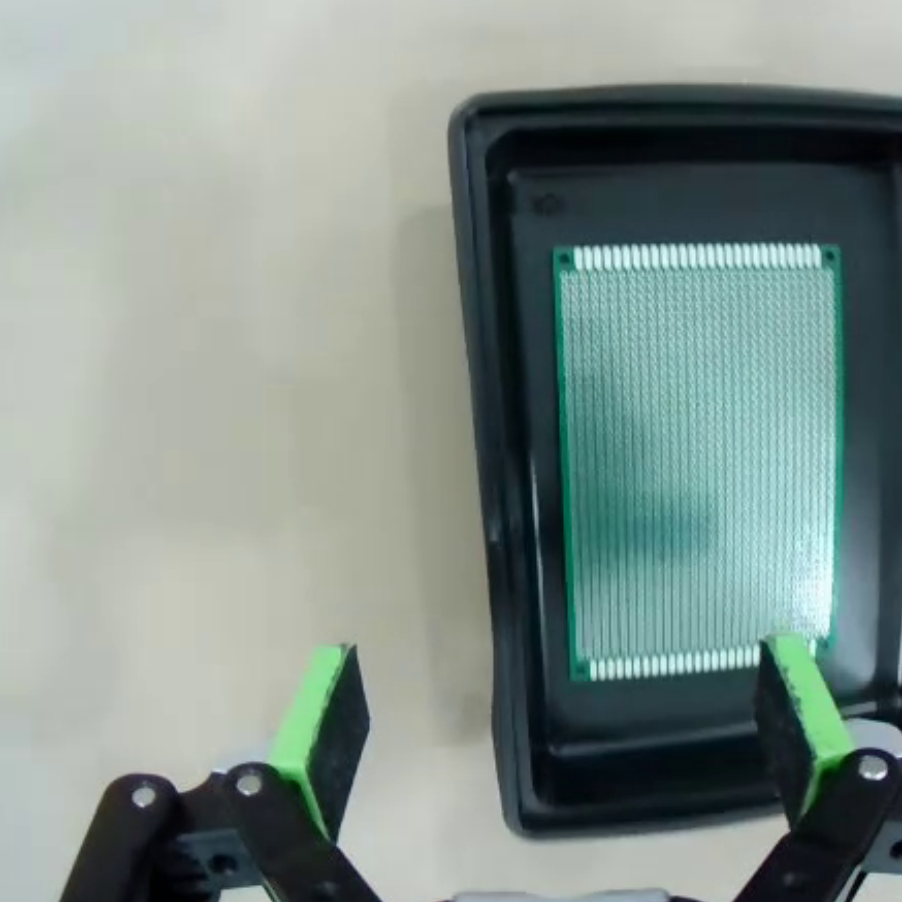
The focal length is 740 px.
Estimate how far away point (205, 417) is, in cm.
19.4
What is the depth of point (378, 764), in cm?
21.1
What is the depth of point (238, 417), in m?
0.195
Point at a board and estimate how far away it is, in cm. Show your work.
Location: (698, 459)
Edges: (560, 463), (841, 455)
Span in the image = sqrt((841 - 560)^2 + (463 - 455)^2) = 281 px
Real span: about 8.0 cm
Depth = focal length * real span / span in the image = 740 * 8.0 / 281 = 21.1 cm
